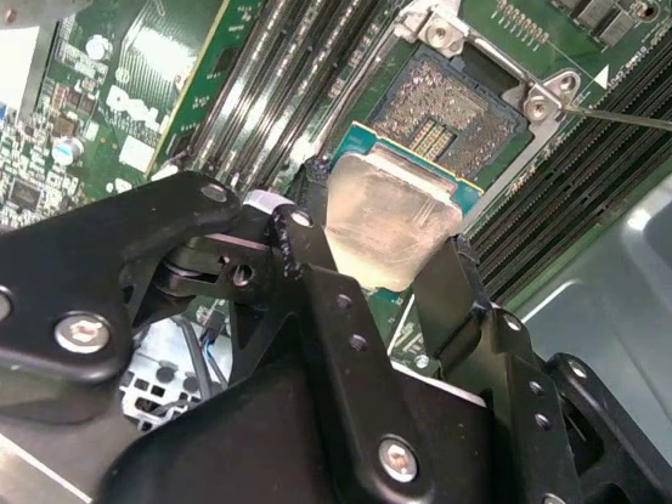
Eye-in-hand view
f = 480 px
<question>distance between the thin locking lever at (x=654, y=122) and the spot at pixel (x=389, y=276)?
1) 0.038 m
2) 0.022 m
3) 0.066 m
4) 0.114 m</question>
<answer>4)</answer>
<question>what is distance of the thin locking lever at (x=654, y=122) to the camera
1) 0.262 m
2) 0.402 m
3) 0.171 m</question>
<answer>3)</answer>
<question>How much distance lies between the spot at pixel (x=139, y=271) and the cpu at (x=394, y=207), point to point?
1) 0.079 m
2) 0.020 m
3) 0.010 m
4) 0.039 m</question>
<answer>1)</answer>
<question>Tell which is farther away: the spot at pixel (x=656, y=148) or the cpu at (x=394, y=207).
1) the cpu at (x=394, y=207)
2) the spot at pixel (x=656, y=148)</question>
<answer>2)</answer>
<question>Along the camera's viewing axis, how much farther is the spot at pixel (x=435, y=305) than the spot at pixel (x=139, y=271)?
1) 0.028 m
2) 0.056 m</question>
<answer>2)</answer>
<question>Need the farther of the spot at pixel (x=651, y=449) and the spot at pixel (x=547, y=117) from the camera.
1) the spot at pixel (x=651, y=449)
2) the spot at pixel (x=547, y=117)</question>
<answer>2)</answer>
<question>So how far away from us is the spot at pixel (x=85, y=49) in this picture?
1) 0.620 m
2) 0.407 m
3) 0.175 m
4) 0.266 m</question>
<answer>3)</answer>
<question>Find the distance between the spot at pixel (x=389, y=276) and the camera.
1) 0.076 m
2) 0.159 m</question>
<answer>2)</answer>
